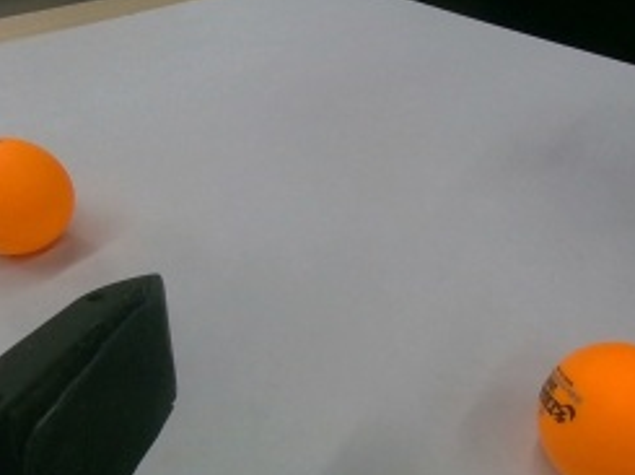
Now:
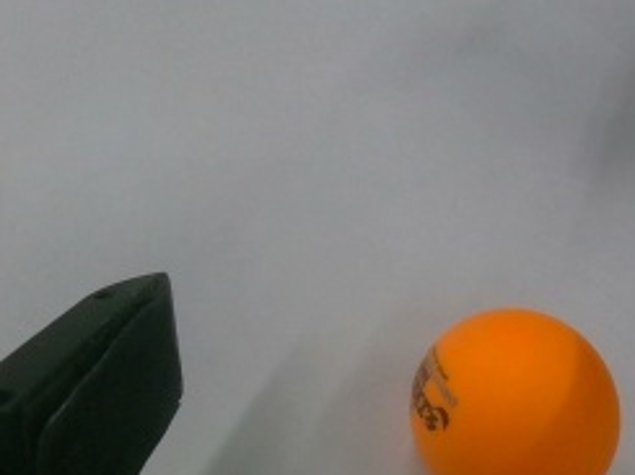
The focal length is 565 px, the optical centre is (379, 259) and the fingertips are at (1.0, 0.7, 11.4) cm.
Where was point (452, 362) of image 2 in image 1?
[575, 373]
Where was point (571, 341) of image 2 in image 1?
out of view
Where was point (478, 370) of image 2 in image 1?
[597, 378]
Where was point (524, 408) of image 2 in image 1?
[633, 405]
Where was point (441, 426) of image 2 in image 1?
[569, 419]
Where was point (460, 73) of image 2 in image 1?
[548, 177]
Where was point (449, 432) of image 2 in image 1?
[575, 422]
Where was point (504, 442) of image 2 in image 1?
[618, 429]
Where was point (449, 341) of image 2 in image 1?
[571, 360]
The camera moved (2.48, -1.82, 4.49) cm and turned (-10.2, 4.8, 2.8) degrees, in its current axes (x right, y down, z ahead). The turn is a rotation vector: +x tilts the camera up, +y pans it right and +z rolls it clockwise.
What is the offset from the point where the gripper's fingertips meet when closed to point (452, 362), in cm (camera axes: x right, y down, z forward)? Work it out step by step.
Same point in image 1: (575, 373)
Lens distortion: small
With the camera's turn undone = (575, 373) rotated by (10.2, -4.8, -2.8) degrees = (523, 261)
Parallax in y = 261 − 362 = -101 px
Pixels from centre = 261 − 259 = 2 px
Depth = (focal length × move down − pixels from centre × move ahead) ÷ parallax = (565 × (-1.82) − 2 × 4.49) ÷ (-101) = (-1028.3 − 8.98) ÷ (-101) = -1037.28 ÷ (-101) = 10.3 cm
Right of the camera = (x − centre x) × depth ÷ focal length = (452 − 379) × 10.3 ÷ 565 = 1.3 cm
Down from the camera = (y − centre y) × depth ÷ focal length = (362 − 259) × 10.3 ÷ 565 = 1.9 cm
Offset = (right, down, depth) − fingertips = (1.3, 1.9, 10.3) − (1.0, 0.7, 11.4) = (0.3, 1.2, -1.1) cm
Between the fingers? yes
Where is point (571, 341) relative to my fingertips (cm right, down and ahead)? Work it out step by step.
Same point in image 1: out of view, so can't triangulate
Estimated depth ≈ 10.6 cm
Right of the camera = (x − centre x) × depth ÷ focal length = (571 − 379) × 10.6 ÷ 565 = 3.6 cm
Down from the camera = (y − centre y) × depth ÷ focal length = (341 − 259) × 10.6 ÷ 565 = 1.5 cm
Offset = (right, down, depth) − fingertips = (3.6, 1.5, 10.6) − (1.0, 0.7, 11.4) = (2.6, 0.8, -0.8) cm
Between the fingers? maybe
